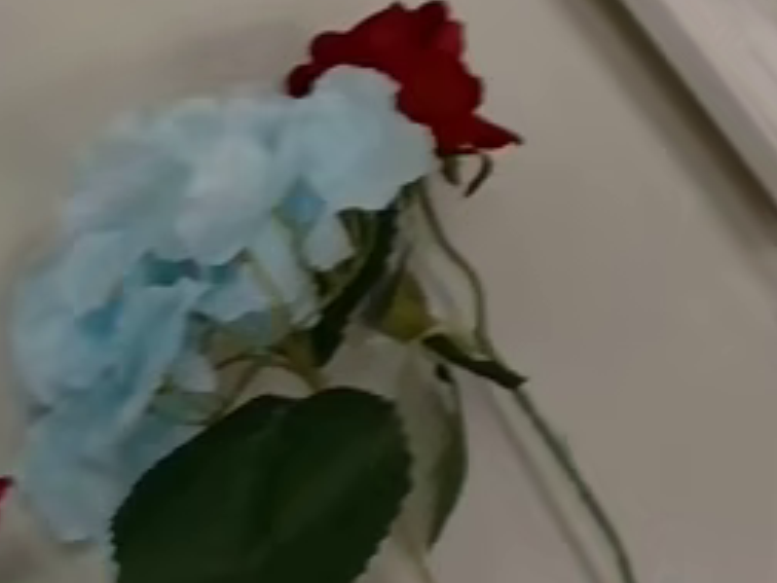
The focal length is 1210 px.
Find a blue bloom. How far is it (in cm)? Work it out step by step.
Position in the image: (242, 220)
Endpoints: (35, 407), (361, 71)
Apparent size = √((361 - 35)² + (407 - 71)²) = 468 px
Physical size ≈ 15.2 cm
Distance from the camera = focal length × physical size / apparent size = 1210 × 15.2 / 468 = 39.3 cm
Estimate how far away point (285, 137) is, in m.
0.378
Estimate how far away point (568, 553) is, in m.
0.502
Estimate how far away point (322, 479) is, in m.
0.345
